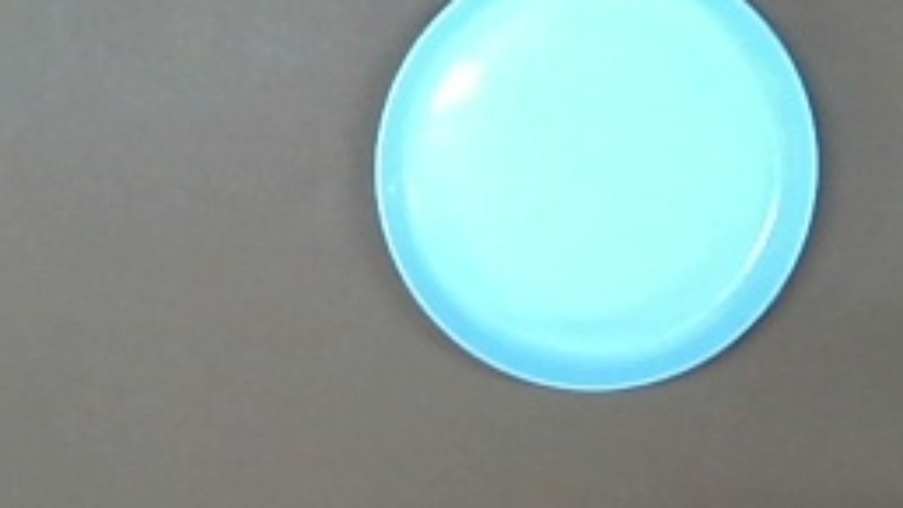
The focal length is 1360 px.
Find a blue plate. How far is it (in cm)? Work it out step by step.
Location: (593, 127)
Endpoints: (440, 324), (751, 12)
Size in pixels = sqrt((751 - 440)^2 + (324 - 12)^2) = 441 px
Real size ≈ 18.5 cm
Depth = focal length * real size / size in pixels = 1360 * 18.5 / 441 = 57.1 cm
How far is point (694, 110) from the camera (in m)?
0.576
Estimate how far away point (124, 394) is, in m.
0.624
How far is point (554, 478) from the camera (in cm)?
61.4
